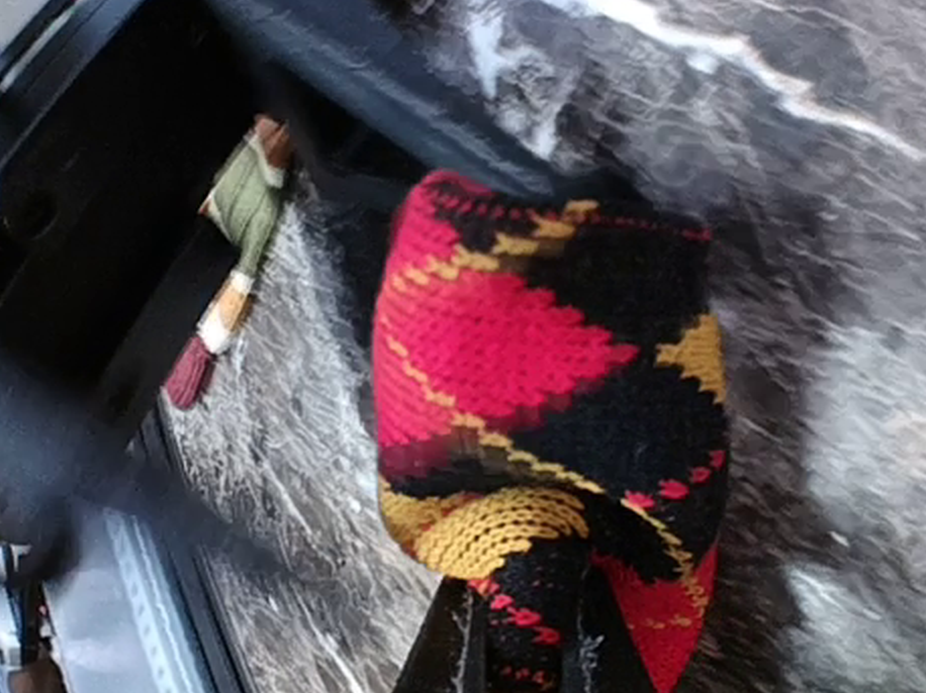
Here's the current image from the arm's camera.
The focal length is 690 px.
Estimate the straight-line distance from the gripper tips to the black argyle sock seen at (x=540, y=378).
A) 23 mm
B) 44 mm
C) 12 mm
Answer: B
